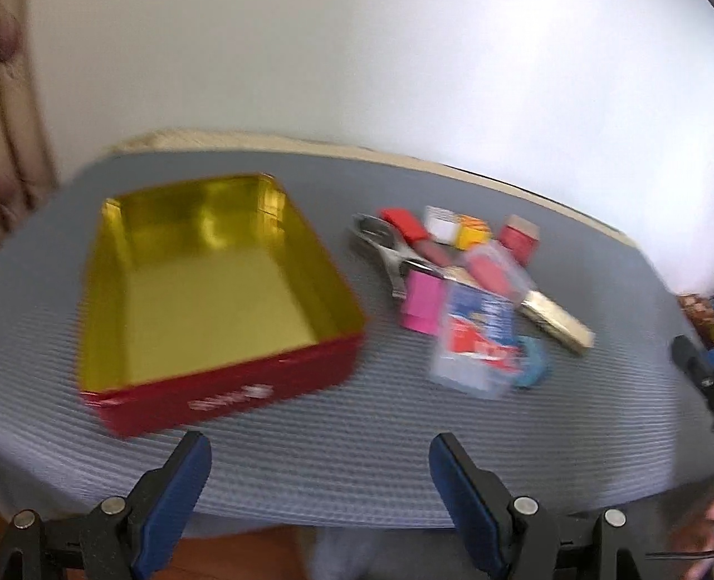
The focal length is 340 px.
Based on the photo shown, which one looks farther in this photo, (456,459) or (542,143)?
(542,143)

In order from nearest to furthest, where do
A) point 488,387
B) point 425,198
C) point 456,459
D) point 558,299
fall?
point 456,459 < point 488,387 < point 558,299 < point 425,198

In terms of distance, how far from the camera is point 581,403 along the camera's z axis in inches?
10.72

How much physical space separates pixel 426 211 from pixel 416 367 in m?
0.262

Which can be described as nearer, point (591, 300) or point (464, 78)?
point (591, 300)

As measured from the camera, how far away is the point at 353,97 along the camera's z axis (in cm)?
53.8

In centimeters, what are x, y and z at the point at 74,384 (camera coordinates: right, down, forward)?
(-22.0, 6.6, 19.3)

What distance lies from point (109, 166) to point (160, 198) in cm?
31.8

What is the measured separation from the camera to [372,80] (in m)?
0.513

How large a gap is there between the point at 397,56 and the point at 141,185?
1.502 ft

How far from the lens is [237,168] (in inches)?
19.11

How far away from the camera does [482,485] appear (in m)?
0.072

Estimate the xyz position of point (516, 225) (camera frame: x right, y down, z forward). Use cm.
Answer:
(19.2, -8.2, 38.0)

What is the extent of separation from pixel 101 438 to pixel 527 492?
0.318 meters

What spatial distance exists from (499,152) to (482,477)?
2.170ft

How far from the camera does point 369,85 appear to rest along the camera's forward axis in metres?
0.520

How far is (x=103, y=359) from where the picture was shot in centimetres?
18.4

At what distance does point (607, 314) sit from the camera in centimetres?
39.3

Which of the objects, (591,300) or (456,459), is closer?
(456,459)

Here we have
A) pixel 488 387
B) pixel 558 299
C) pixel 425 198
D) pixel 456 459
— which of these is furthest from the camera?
pixel 425 198

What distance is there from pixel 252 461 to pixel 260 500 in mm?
27

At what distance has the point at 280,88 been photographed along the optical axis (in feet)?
1.705

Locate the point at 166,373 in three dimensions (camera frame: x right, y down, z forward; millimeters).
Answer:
(-143, 60, 224)
